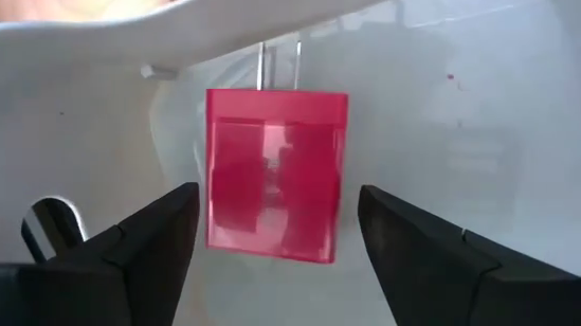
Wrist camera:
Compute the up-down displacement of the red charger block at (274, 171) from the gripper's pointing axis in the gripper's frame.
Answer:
Offset is 0.9 cm up.
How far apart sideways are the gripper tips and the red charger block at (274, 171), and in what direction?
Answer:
Roughly 0.1 cm left for the red charger block at (274, 171).
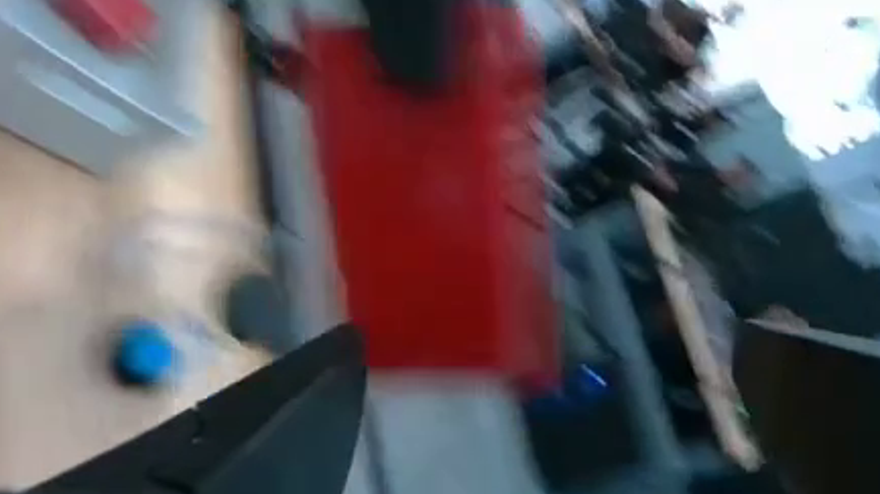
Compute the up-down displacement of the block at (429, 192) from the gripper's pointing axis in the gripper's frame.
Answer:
Offset is 2.5 cm up.
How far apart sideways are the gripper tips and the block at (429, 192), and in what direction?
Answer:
Roughly 2.2 cm left for the block at (429, 192).
